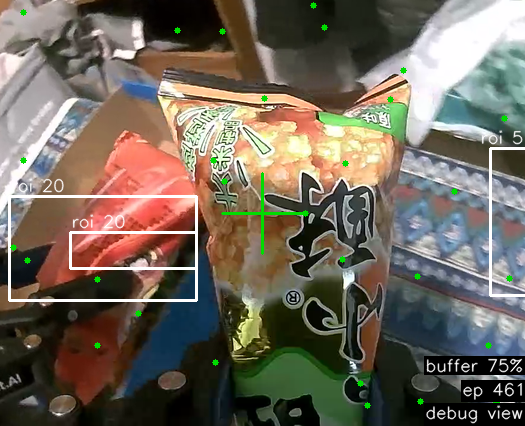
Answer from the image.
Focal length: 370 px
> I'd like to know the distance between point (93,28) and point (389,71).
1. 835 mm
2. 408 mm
1
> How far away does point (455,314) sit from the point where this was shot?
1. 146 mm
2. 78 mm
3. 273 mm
3
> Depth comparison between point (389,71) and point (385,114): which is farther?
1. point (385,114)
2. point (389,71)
2
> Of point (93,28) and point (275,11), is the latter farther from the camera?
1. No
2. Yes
1
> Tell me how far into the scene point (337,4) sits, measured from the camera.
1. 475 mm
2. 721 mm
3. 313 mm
1
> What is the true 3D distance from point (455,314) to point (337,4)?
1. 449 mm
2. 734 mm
1
